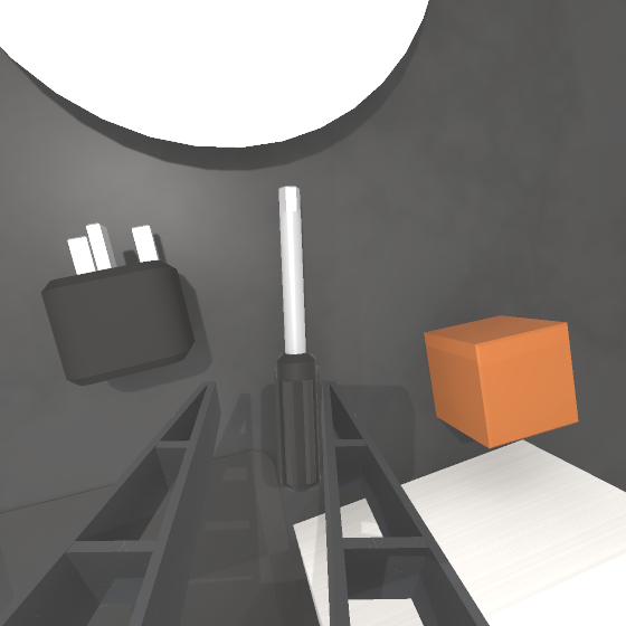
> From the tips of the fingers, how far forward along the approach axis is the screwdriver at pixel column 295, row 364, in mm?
36 mm ahead.
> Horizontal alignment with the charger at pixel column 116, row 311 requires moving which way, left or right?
Left, as far as I can tell.
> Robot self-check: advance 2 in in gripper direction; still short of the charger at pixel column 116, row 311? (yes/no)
no
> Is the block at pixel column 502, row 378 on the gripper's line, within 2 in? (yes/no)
no
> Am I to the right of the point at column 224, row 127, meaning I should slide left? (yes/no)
yes
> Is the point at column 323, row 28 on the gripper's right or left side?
It's right for the point at column 323, row 28.
